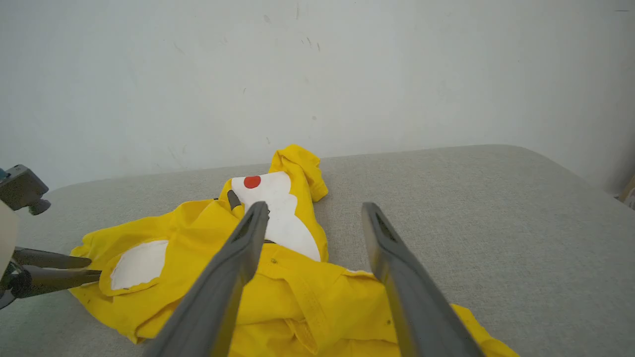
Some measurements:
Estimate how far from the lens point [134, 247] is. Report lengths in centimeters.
29.3 centimeters
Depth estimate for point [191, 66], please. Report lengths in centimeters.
52.9 centimeters
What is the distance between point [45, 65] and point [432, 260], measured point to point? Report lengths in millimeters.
857 millimeters
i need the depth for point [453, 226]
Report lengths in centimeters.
28.8 centimeters
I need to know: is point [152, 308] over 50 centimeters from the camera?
no
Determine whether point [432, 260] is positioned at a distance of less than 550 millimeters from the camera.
yes
